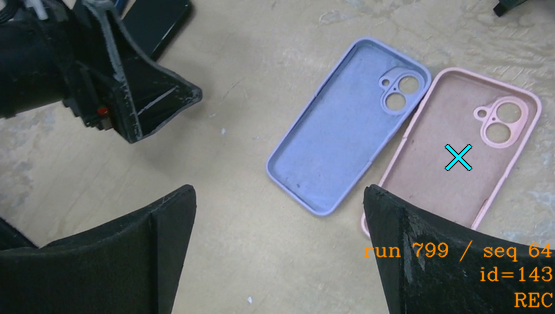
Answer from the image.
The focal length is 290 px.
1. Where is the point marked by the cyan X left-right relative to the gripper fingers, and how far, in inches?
In the left-right direction, the point marked by the cyan X is displaced from the claw by 5.5 inches right.
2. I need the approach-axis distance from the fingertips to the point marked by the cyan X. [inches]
Counting only the direction the gripper points, the point marked by the cyan X is ahead of the jaw tips by 2.3 inches.
